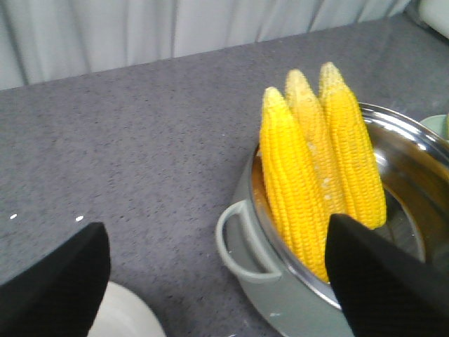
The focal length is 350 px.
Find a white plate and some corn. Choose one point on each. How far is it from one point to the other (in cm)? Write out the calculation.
White plate: at (123, 316), depth ≈ 34.1 cm
Corn: at (353, 147), depth ≈ 35.1 cm
Difference across the image ≈ 28.0 cm
Depth difference = 35.1 − 34.1 = 1.0 cm
Total distance = √(difference across the image² + depth difference²) = √(28.0² + 1.0²) = 28.0 cm
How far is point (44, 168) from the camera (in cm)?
45.6
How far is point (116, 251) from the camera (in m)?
0.396
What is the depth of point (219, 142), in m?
0.516
